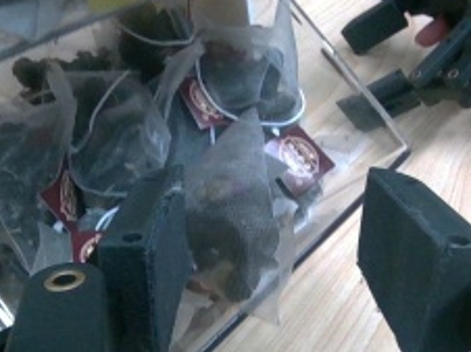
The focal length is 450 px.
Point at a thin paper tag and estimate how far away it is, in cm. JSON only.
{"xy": [292, 146], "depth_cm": 15.7}
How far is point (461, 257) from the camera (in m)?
0.07
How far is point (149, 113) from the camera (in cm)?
13.9
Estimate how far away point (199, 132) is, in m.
0.15
